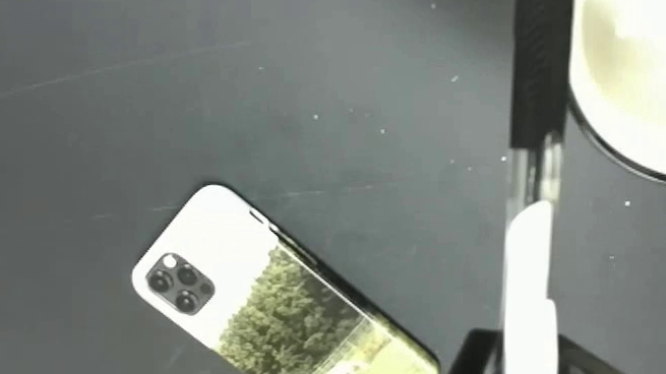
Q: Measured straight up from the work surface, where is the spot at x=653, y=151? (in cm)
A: Around 8.8 centimetres.
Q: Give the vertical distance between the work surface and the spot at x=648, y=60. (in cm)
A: Around 9.1 centimetres.
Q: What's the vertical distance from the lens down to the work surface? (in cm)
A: Around 30.6 centimetres.
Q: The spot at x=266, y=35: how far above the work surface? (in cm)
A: Around 0.0 centimetres.
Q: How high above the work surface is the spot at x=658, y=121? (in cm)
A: Around 9.0 centimetres.
